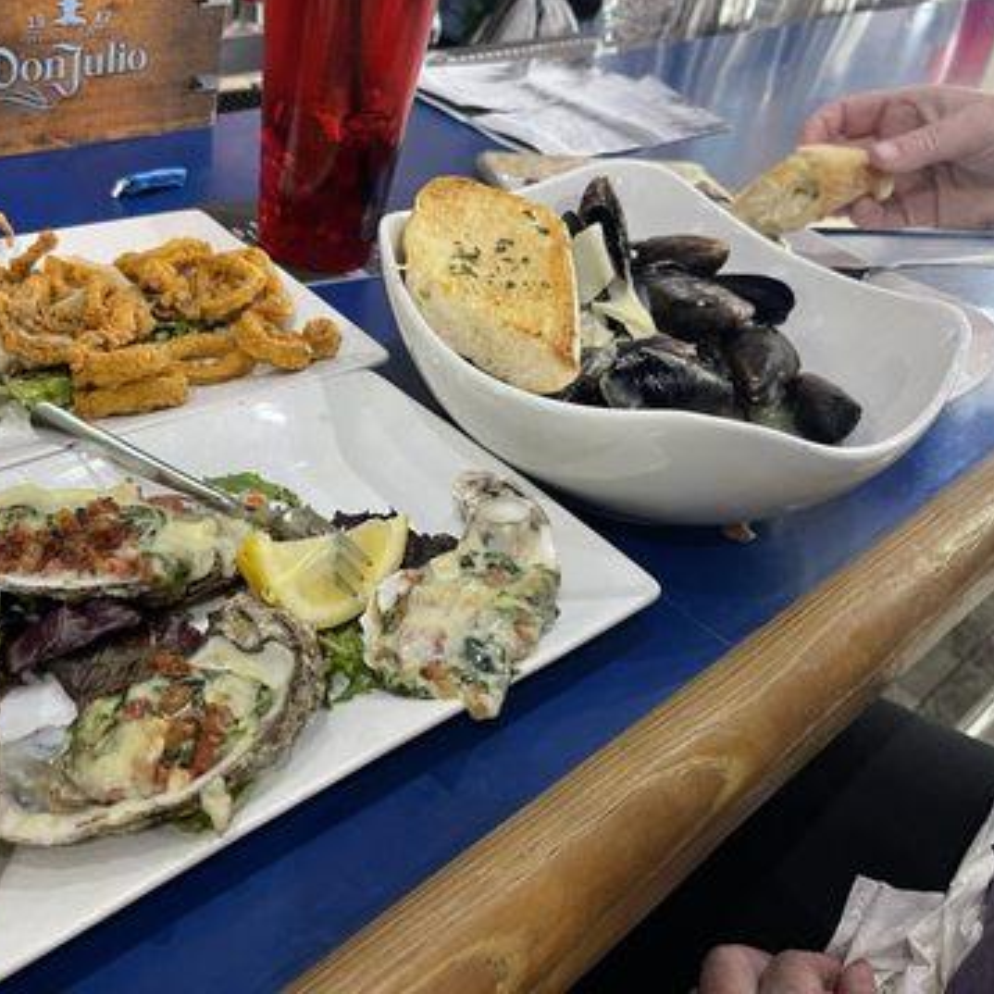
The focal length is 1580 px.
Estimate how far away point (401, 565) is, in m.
0.528
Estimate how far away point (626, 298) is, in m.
0.616
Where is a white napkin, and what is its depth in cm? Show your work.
Pixel: (565, 106)
Opposite edges: (417, 84), (723, 126)
Apparent size = sqrt((723 - 417)^2 + (126 - 84)^2) = 309 px
Actual size ≈ 19.7 cm
Depth = focal length * actual size / apparent size = 1580 * 19.7 / 309 = 100.7 cm
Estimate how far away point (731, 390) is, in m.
0.567
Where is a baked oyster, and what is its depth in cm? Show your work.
Pixel: (151, 723)
Opposite edges: (1, 789), (317, 651)
Apparent size = sqrt((317 - 1)^2 + (789 - 651)^2) = 345 px
Actual size ≈ 10.0 cm
Depth = focal length * actual size / apparent size = 1580 * 10.0 / 345 = 45.8 cm
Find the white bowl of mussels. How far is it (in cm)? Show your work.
Pixel: (698, 362)
Opposite edges: (392, 312), (942, 395)
Apparent size = sqrt((942 - 392)^2 + (395 - 312)^2) = 556 px
Actual size ≈ 20.5 cm
Depth = focal length * actual size / apparent size = 1580 * 20.5 / 556 = 58.3 cm
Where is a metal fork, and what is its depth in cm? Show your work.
Pixel: (215, 495)
Opposite edges: (29, 406), (367, 565)
Apparent size = sqrt((367 - 29)^2 + (565 - 406)^2) = 374 px
Actual size ≈ 12.8 cm
Depth = focal length * actual size / apparent size = 1580 * 12.8 / 374 = 54.1 cm
